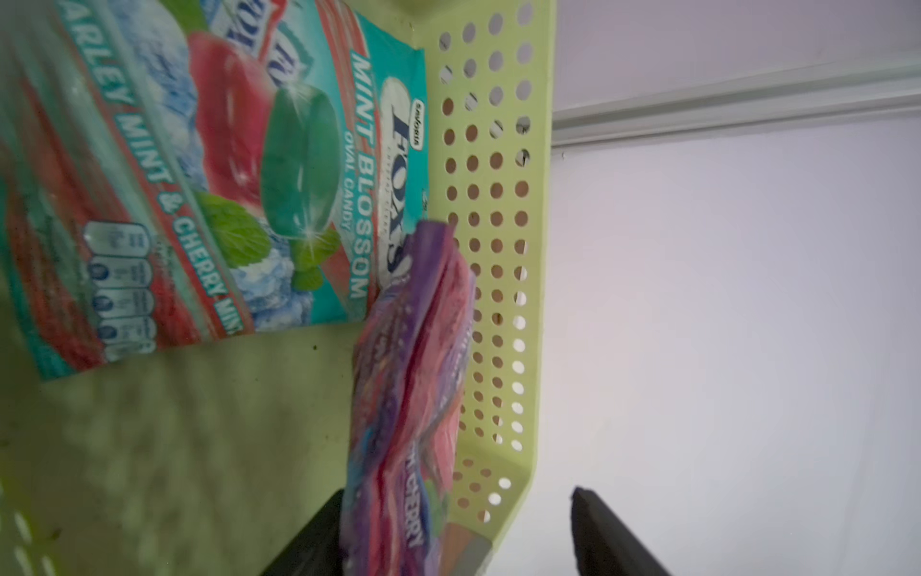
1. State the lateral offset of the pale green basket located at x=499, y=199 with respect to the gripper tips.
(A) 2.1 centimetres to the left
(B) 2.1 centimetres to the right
B
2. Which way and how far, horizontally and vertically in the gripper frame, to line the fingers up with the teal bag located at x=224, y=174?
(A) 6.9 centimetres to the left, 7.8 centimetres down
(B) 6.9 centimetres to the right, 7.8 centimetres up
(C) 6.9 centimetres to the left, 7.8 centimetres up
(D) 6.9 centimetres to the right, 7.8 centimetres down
C
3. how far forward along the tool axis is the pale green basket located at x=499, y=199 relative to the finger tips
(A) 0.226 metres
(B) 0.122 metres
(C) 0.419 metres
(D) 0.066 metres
B
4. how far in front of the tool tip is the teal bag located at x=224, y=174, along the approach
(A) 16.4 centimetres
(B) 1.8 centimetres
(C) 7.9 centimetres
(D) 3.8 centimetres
D
